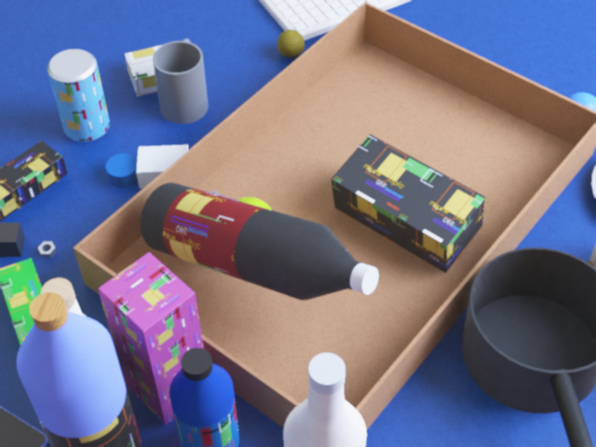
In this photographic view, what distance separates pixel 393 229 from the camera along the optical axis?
48.21 inches

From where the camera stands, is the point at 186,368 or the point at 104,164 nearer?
the point at 186,368

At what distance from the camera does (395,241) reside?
1.248 m

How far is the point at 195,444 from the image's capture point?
1.001 m

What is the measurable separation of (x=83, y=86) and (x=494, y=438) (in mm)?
699

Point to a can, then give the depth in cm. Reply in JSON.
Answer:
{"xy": [78, 94], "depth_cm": 130.1}

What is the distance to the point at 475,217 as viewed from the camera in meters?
1.203

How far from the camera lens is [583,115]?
4.315 feet

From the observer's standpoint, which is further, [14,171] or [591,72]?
[591,72]

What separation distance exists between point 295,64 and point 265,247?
40.4cm

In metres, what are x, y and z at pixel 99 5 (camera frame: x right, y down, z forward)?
(-0.325, -0.357, 1.572)

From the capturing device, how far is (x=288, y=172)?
4.369 ft

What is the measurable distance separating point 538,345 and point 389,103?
0.445 metres

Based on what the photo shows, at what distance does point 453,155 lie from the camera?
1351mm

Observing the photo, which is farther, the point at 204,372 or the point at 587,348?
the point at 587,348

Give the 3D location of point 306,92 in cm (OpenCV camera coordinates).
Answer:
(1.3, -19.5, 143.3)

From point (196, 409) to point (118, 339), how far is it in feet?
0.443

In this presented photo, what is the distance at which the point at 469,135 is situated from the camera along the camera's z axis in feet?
4.511
